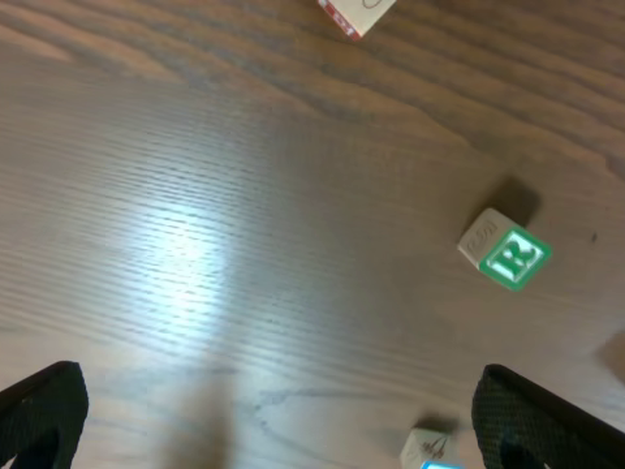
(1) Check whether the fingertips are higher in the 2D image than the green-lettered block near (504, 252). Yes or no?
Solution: No.
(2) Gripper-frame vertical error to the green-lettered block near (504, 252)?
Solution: 0.036 m down.
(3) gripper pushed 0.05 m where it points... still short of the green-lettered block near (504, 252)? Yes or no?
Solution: Yes.
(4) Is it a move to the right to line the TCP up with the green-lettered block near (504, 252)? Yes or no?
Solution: Yes.
